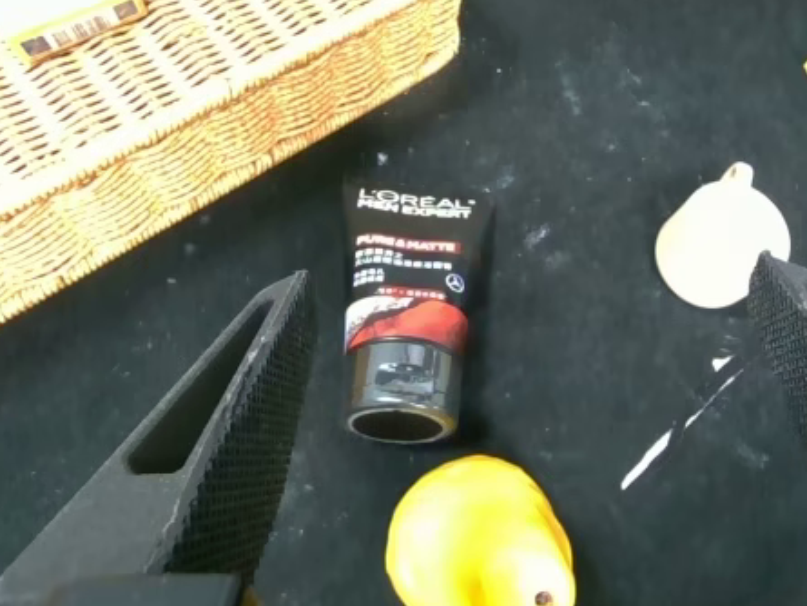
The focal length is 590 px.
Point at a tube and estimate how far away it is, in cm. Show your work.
Pixel: (414, 233)
Opposite edges: (346, 310), (467, 324)
Span in the image = √((467 - 346)² + (324 - 310)²) = 122 px
Real span ≈ 5.1 cm
Depth = focal length × real span / span in the image = 590 × 5.1 / 122 = 24.7 cm
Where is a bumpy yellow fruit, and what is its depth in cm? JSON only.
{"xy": [479, 561], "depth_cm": 19.0}
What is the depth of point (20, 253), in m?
0.23
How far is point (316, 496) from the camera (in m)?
0.25
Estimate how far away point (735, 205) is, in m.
0.29
